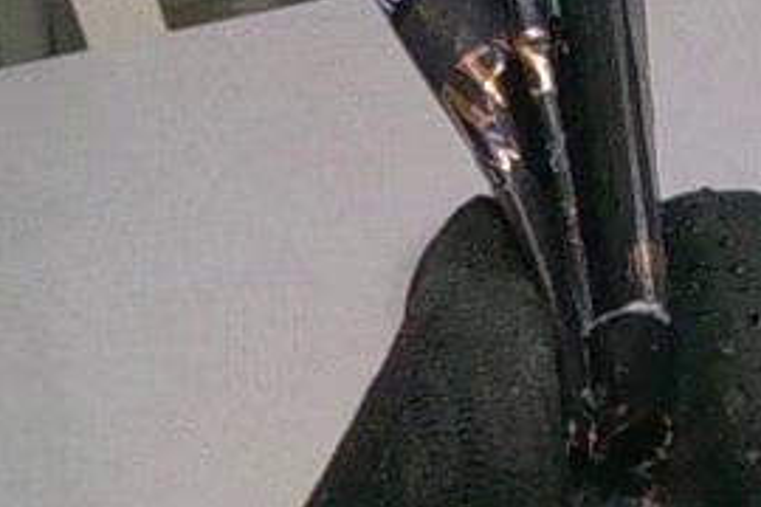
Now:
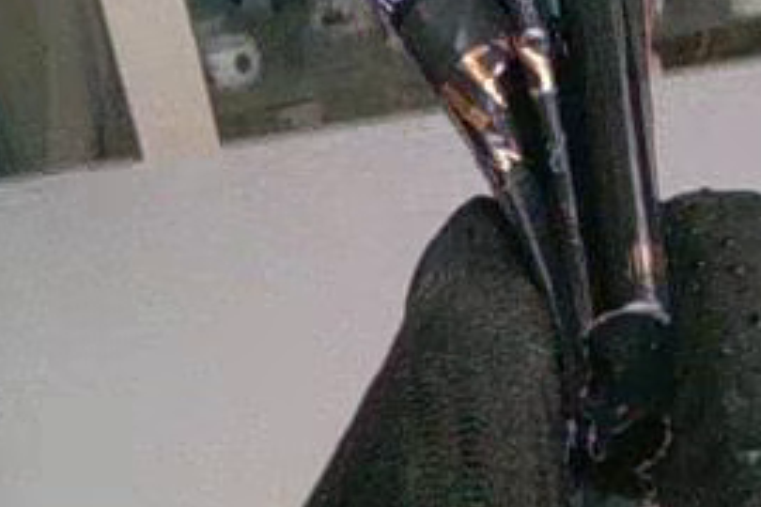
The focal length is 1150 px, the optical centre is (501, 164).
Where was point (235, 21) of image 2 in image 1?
out of view
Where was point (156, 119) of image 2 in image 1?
[105, 17]
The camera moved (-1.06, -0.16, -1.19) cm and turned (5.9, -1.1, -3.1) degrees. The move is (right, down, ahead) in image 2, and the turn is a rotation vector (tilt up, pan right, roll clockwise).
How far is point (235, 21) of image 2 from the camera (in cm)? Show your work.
In image 1: out of view, so can't triangulate
Depth by eye ≈ 90.0 cm
